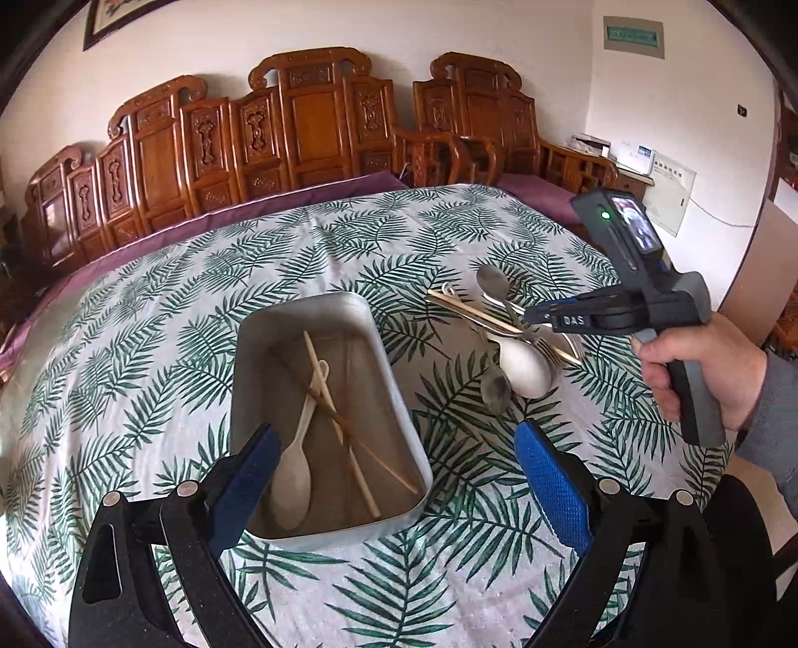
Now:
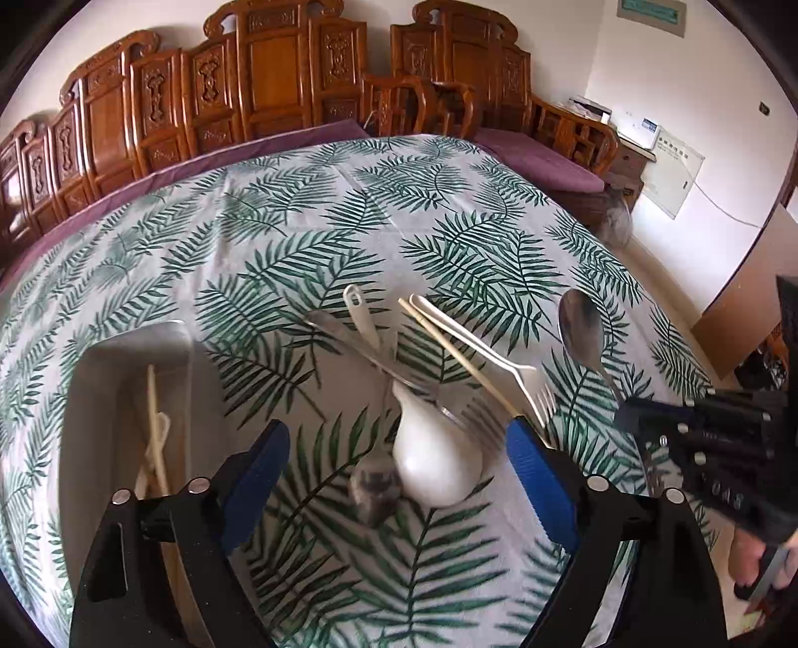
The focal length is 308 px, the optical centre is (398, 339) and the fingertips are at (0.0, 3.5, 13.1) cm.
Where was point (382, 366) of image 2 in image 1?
[482, 324]
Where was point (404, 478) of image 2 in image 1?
[511, 382]
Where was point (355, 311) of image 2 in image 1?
[453, 300]
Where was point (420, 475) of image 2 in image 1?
[521, 379]
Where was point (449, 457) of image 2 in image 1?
[537, 367]
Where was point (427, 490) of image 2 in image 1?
[526, 388]
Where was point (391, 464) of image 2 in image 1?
[504, 375]
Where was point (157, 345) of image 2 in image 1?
[331, 311]
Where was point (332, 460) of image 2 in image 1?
[459, 380]
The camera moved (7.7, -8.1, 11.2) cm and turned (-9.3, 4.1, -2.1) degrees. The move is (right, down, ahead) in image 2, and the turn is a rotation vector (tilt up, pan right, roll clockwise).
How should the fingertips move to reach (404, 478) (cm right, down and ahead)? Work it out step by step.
In image 1: (511, 382)
Lens distortion: small
Without the rotation = (511, 382) rotated by (9.3, -4.1, 2.1) degrees = (485, 335)
Parallax in y = 335 - 478 = -143 px
Pixels from centre = 335 - 339 = -4 px
Depth = (focal length * move down - pixels from centre * move ahead) / parallax = (308 * (-8.1) - (-4) * 11.2) / (-143) = (-2494.8 - (-44.8)) / (-143) = -2450 / (-143) = 17.1 cm
Right of the camera ~ 0.3 cm
Down from the camera ~ 8.4 cm
From the fingertips = (right, down, depth) - fingertips = (0.3, 8.4, 17.1) - (0.0, 3.5, 13.1) = (0.3, 4.9, 4.0) cm
Between the fingers? no
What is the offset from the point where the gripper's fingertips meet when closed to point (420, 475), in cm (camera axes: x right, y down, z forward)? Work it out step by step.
In image 1: (521, 379)
Lens distortion: small
Without the rotation = (521, 379) rotated by (9.3, -4.1, 2.1) degrees = (495, 332)
Parallax in y = 332 - 475 = -143 px
Pixels from centre = 332 - 339 = -7 px
Depth = (focal length * move down - pixels from centre * move ahead) / parallax = (308 * (-8.1) - (-7) * 11.2) / (-143) = (-2494.8 - (-78.4)) / (-143) = -2416.4 / (-143) = 16.9 cm
Right of the camera ~ 1.3 cm
Down from the camera ~ 8.1 cm
From the fingertips = (right, down, depth) - fingertips = (1.3, 8.1, 16.9) - (0.0, 3.5, 13.1) = (1.3, 4.6, 3.8) cm
Between the fingers? no
